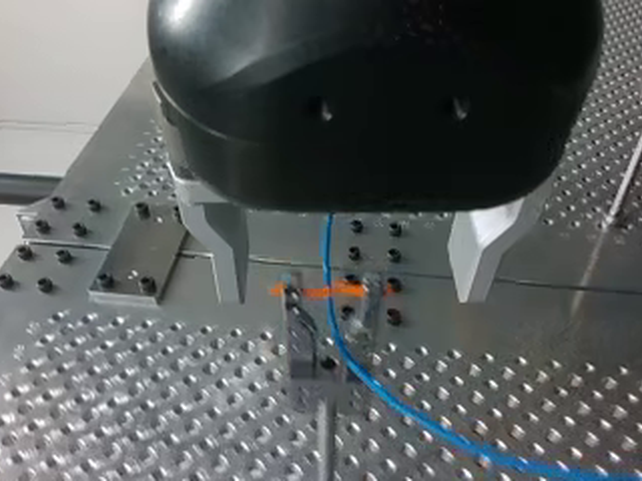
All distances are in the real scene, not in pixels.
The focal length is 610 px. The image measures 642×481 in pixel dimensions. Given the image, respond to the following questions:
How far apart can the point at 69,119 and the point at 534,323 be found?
173.6 centimetres

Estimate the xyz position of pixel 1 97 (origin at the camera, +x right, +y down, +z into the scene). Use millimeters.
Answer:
(-949, -425, 1807)

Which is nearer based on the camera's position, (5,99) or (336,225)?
(336,225)

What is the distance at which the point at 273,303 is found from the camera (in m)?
0.417

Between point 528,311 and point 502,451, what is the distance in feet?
0.365

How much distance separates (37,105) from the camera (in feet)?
5.936

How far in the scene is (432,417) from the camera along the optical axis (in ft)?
1.147

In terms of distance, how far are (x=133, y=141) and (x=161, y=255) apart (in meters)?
0.170

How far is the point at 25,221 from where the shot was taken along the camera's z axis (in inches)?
20.31

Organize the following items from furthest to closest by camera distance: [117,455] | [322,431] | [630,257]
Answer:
1. [630,257]
2. [117,455]
3. [322,431]

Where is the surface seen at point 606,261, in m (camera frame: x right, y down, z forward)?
(0.207, 0.015, 0.449)

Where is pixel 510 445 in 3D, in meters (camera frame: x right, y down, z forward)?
(0.105, 0.114, 0.337)

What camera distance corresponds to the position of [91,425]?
34.4cm

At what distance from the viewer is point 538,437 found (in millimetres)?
341

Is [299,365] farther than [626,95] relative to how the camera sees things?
No

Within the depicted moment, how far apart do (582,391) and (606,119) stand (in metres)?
0.334

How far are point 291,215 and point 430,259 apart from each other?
115 mm

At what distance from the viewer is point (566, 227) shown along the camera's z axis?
478 millimetres

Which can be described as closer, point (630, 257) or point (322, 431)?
point (322, 431)

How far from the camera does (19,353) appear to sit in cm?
38.2

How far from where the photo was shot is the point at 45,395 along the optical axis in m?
0.360

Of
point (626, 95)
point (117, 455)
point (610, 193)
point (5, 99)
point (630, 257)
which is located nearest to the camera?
point (117, 455)

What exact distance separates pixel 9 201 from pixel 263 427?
0.374 m
